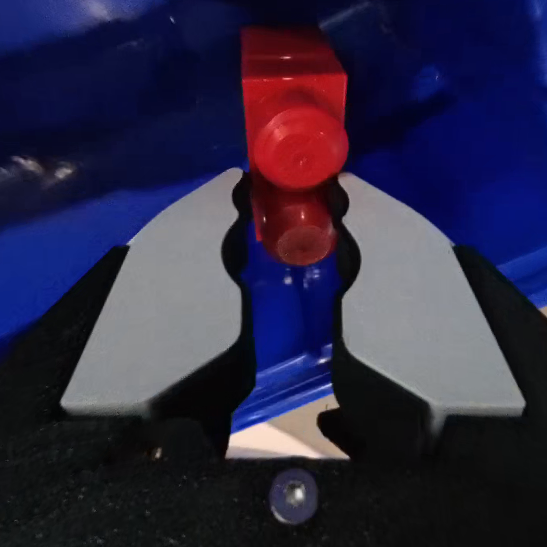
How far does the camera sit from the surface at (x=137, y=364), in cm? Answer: 7.2 centimeters
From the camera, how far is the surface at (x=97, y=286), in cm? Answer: 8.6 centimeters
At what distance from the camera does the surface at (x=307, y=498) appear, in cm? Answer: 5.5 centimeters
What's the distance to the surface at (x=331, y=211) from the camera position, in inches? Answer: 5.2 inches
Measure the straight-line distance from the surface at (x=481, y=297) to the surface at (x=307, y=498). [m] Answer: 0.049 meters
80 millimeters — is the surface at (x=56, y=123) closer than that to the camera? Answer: nope
